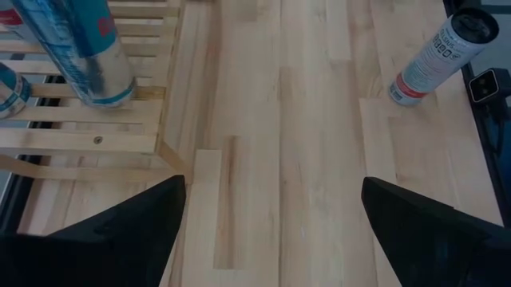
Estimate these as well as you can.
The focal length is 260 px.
[request] If I poke the left side of the blue can at (72, 24), as seen in the image, does it move closer to the silver cola can at (469, 30)?
[reply] yes
[request] Suppose a straight sweep across the picture passes the blue can at (72, 24) and then the silver cola can at (469, 30). Does it end on the right or left side?
[reply] right
[request] Suppose the blue can at (72, 24) were placed in the silver cola can at (469, 30)'s spot. Would it appear smaller in the camera image than it does now?
[reply] yes
